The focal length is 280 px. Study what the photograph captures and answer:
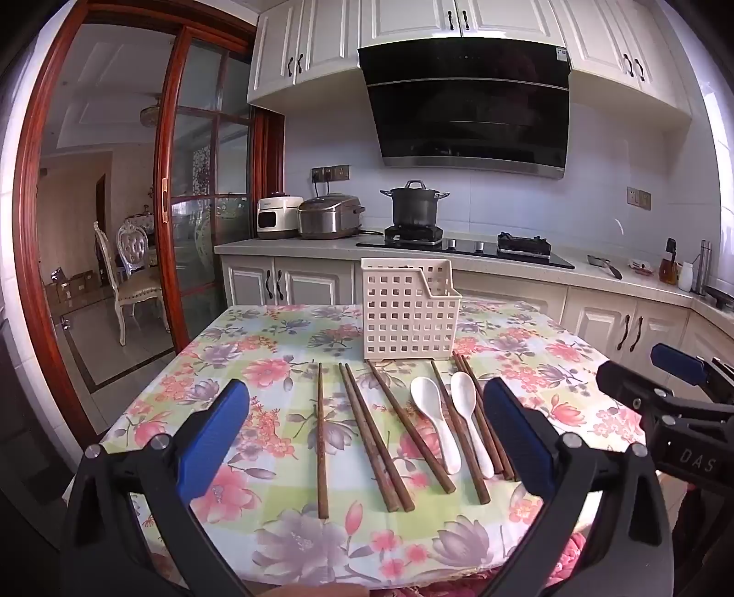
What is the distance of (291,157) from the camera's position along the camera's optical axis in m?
1.633

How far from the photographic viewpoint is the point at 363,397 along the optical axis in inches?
13.81

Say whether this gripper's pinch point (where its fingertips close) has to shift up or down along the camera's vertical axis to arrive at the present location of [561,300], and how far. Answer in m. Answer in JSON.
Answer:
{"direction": "up", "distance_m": 0.042}

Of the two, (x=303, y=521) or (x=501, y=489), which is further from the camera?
(x=501, y=489)

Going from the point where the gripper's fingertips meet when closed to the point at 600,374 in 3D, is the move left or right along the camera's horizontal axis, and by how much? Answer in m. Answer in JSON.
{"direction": "right", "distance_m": 0.137}

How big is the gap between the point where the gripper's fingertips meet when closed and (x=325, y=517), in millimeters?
156

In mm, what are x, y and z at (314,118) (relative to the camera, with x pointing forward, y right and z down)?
(1483, -324, -1150)

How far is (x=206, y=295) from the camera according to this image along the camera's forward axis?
1468 millimetres

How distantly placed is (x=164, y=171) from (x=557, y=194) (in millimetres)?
1917

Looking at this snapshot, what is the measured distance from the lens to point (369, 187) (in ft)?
4.890

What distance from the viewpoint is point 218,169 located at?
53.64 inches

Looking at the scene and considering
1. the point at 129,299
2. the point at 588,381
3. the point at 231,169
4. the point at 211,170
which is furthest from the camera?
the point at 129,299

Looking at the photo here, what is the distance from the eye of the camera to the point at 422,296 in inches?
15.76

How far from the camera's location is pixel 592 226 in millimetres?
1058

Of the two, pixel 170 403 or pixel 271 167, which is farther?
pixel 271 167

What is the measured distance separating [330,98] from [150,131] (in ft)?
13.247

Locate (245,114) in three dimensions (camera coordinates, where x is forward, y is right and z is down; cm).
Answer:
(141.8, -77.8, -121.3)

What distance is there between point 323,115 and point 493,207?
3.721 feet

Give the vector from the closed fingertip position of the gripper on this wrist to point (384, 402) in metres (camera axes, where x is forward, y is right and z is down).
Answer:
(0.212, 0.023, 0.092)

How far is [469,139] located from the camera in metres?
1.072

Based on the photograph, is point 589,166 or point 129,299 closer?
point 589,166

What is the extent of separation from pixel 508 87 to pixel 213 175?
156.3cm

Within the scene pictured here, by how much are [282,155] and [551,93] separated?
1598 millimetres

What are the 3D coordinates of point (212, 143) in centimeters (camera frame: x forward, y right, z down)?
(125.9, -87.9, -90.7)

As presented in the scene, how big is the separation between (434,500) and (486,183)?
1.399 metres

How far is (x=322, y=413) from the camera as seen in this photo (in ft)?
1.026

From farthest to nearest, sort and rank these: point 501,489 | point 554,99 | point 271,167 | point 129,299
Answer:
point 129,299 > point 271,167 > point 554,99 > point 501,489
